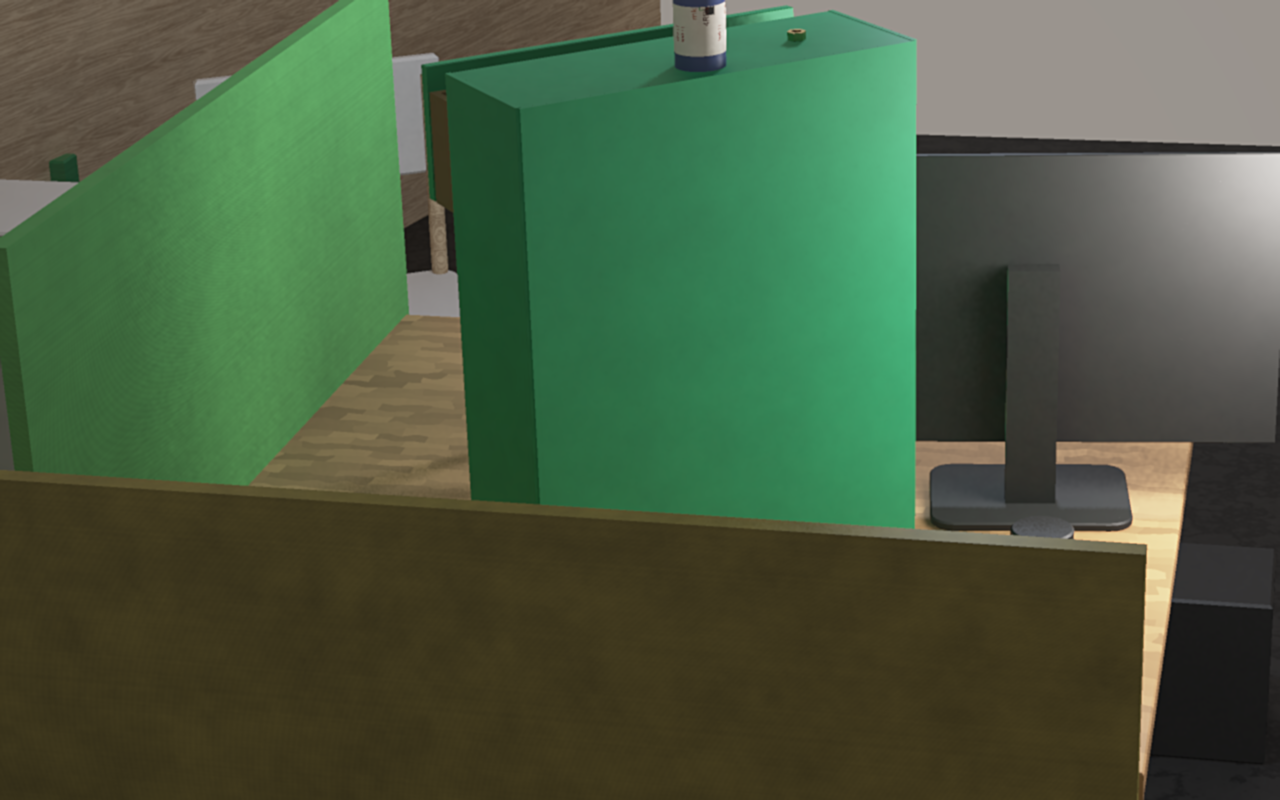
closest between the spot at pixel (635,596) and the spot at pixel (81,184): The spot at pixel (635,596).
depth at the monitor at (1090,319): 9.9 feet.
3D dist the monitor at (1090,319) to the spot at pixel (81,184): 3.5 feet.
